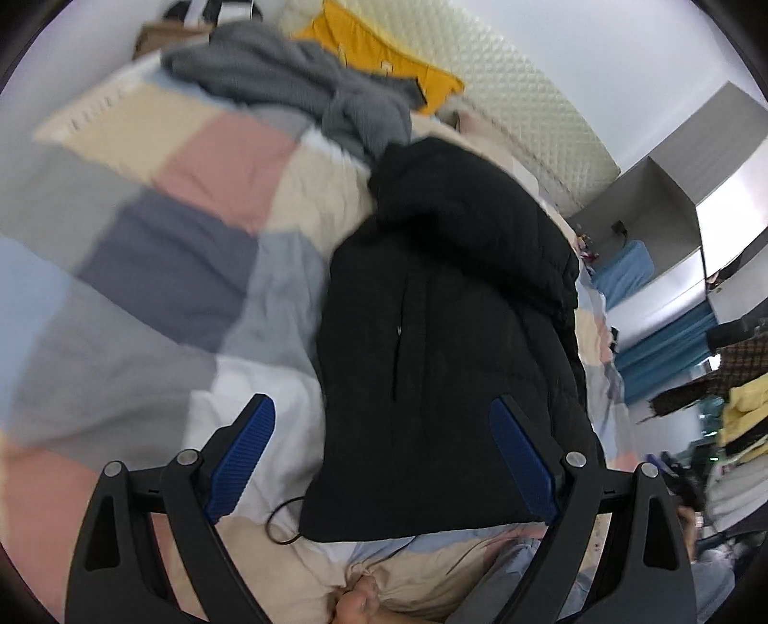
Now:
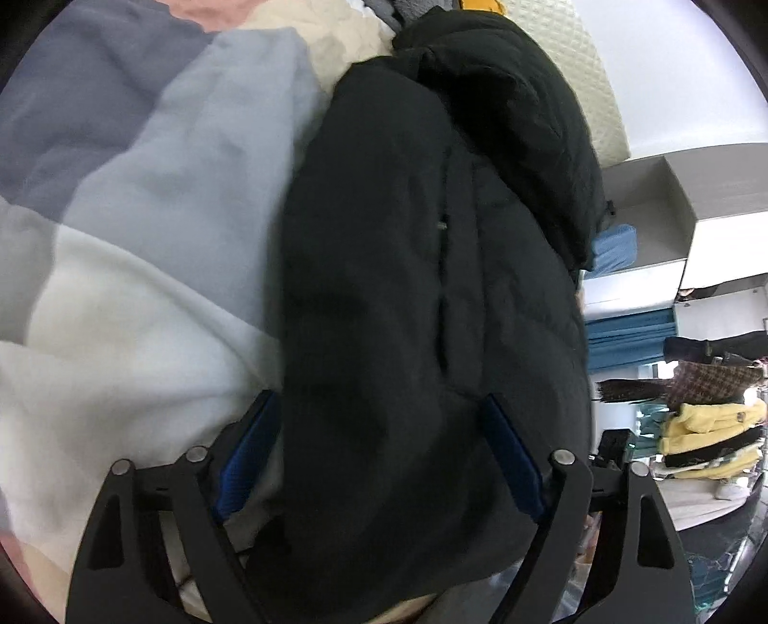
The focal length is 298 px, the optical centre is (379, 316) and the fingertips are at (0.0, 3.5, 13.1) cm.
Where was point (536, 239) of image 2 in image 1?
[482, 310]
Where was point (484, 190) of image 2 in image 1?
[436, 293]
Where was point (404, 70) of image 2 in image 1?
[368, 233]
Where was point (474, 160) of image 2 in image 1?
[430, 274]
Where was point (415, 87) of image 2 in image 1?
[372, 248]
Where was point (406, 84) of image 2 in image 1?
[365, 251]
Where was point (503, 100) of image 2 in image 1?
[435, 226]
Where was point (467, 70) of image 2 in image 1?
[405, 217]
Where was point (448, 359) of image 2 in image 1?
[396, 410]
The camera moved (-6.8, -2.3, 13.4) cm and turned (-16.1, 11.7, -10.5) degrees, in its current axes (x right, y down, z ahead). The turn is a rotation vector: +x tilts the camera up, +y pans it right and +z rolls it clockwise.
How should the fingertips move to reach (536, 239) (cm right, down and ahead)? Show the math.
Match in image 1: (482, 310)
Lens distortion: too large to triangulate
Depth ≈ 21.7 cm
Right of the camera ≈ 13.0 cm
Down from the camera ≈ -6.4 cm
Offset = (right, down, depth) − fingertips = (13.0, -6.4, 21.7) − (0.0, 3.5, 13.1) = (13.0, -9.9, 8.6) cm
Between the fingers? no
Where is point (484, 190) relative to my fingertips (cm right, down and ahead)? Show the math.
Match in image 1: (436, 293)
Lens distortion: too large to triangulate
Depth ≈ 19.7 cm
Right of the camera ≈ 7.7 cm
Down from the camera ≈ -9.3 cm
Offset = (right, down, depth) − fingertips = (7.7, -9.3, 19.7) − (0.0, 3.5, 13.1) = (7.7, -12.8, 6.6) cm
Between the fingers? no
